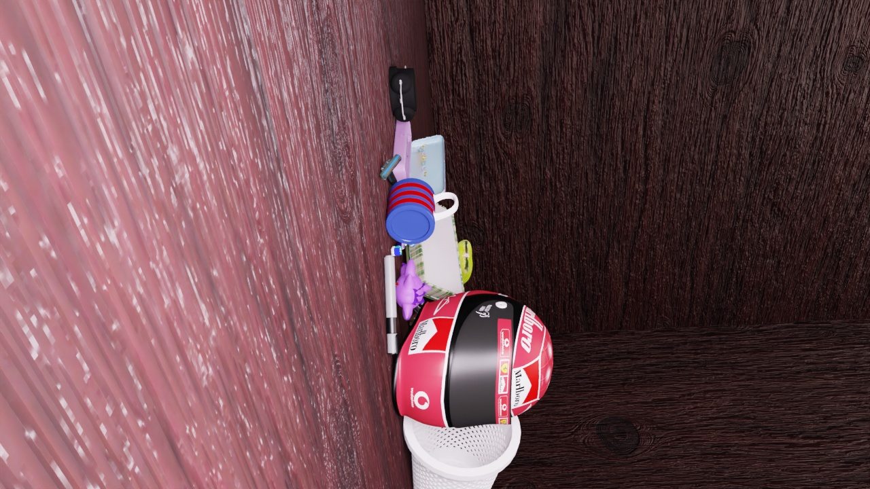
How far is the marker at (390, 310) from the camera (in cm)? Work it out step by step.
Edges: (389, 254), (392, 354)
Real size across the view ≈ 14.3 cm
Apparent size = √((392 - 389)² + (354 - 254)²) = 100 px
Focal length ≈ 620 px
Distance from the camera = focal length × real size / apparent size = 620 × 14.3 / 100 = 88.7 cm
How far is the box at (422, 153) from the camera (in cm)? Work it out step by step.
Edges: (396, 122), (443, 191)
Real size across the view ≈ 15.9 cm
Apparent size = √((443 - 396)² + (191 - 122)²) = 83 px
Distance from the camera = focal length × real size / apparent size = 620 × 15.9 / 83 = 118.8 cm
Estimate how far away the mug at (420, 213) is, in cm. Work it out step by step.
Edges: (387, 209), (457, 209)
Real size across the view ≈ 10.9 cm
Apparent size = 457 - 387 = 70 px
Distance from the camera = focal length × real size / apparent size = 620 × 10.9 / 70 = 96.5 cm
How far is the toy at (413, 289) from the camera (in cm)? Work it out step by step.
Edges: (409, 259), (409, 320)
Real size across the view ≈ 9.9 cm
Apparent size = 320 - 259 = 61 px
Distance from the camera = focal length × real size / apparent size = 620 × 9.9 / 61 = 100.6 cm
